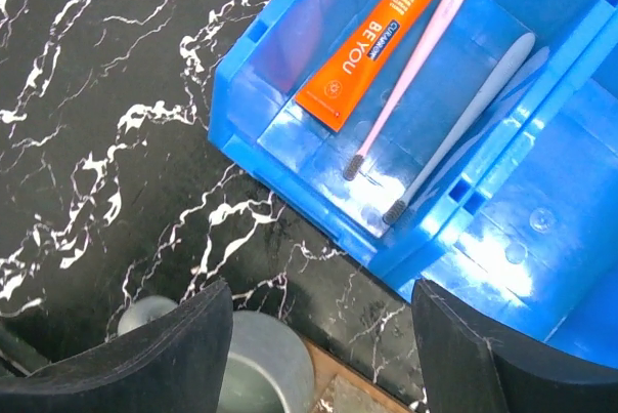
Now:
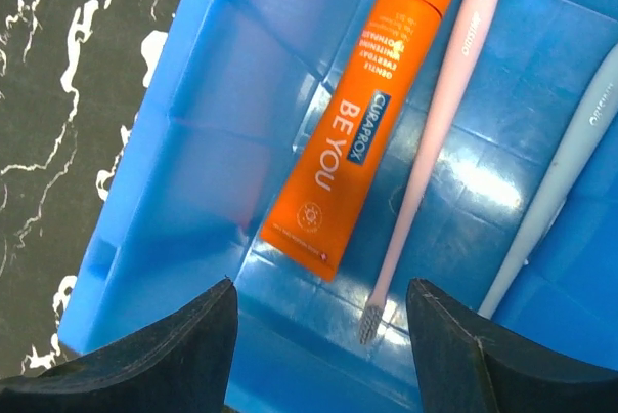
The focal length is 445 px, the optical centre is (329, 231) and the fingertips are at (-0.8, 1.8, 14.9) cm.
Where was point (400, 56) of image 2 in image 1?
[410, 5]
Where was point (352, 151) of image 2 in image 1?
[371, 51]
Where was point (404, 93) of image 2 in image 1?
[407, 28]
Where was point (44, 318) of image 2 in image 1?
[107, 134]
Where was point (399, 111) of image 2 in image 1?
[401, 37]
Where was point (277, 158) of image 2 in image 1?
[317, 53]
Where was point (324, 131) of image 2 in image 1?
[356, 37]
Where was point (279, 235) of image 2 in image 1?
[309, 98]
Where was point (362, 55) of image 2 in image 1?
out of view
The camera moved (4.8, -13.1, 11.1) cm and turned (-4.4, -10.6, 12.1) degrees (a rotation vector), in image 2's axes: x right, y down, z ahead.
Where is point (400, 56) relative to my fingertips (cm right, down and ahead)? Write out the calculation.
Same point in image 1: (410, 5)
Lens distortion: small
With the camera's turn undone = (410, 5) rotated by (4.4, 10.6, -12.1) degrees = (445, -73)
Shift in y = -73 - 56 = -129 px
Pixels from centre = -73 - 231 = -304 px
Depth = (focal length × move down - pixels from centre × move ahead) / shift = (445 × (-13.1) - (-304) × 11.1) / (-129) = (-5829.5 - (-3374.4)) / (-129) = -2455.1 / (-129) = 19.0 cm
Right of the camera = (x - centre x) × depth / focal length = (400 - 329) × 19.0 / 445 = 3.0 cm
Down from the camera = (y - centre y) × depth / focal length = (56 - 231) × 19.0 / 445 = -7.5 cm
From the fingertips = (right, down, depth) - fingertips = (3.0, -7.5, 19.0) - (-0.8, 1.8, 14.9) = (3.8, -9.3, 4.1) cm
Is that point where the fingertips would close? no
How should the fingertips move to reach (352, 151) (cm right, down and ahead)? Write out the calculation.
Same point in image 1: (371, 51)
Lens distortion: small
With the camera's turn undone = (371, 51) rotated by (4.4, 10.6, -12.1) degrees = (413, -10)
Shift in y = -10 - 151 = -161 px
Pixels from centre = -10 - 231 = -241 px
Depth = (focal length × move down - pixels from centre × move ahead) / shift = (445 × (-13.1) - (-241) × 11.1) / (-161) = (-5829.5 - (-2675.1)) / (-161) = -3154.4 / (-161) = 19.6 cm
Right of the camera = (x - centre x) × depth / focal length = (352 - 329) × 19.6 / 445 = 1.0 cm
Down from the camera = (y - centre y) × depth / focal length = (151 - 231) × 19.6 / 445 = -3.5 cm
From the fingertips = (right, down, depth) - fingertips = (1.0, -3.5, 19.6) - (-0.8, 1.8, 14.9) = (1.8, -5.3, 4.7) cm
Is that point where the fingertips would close? no
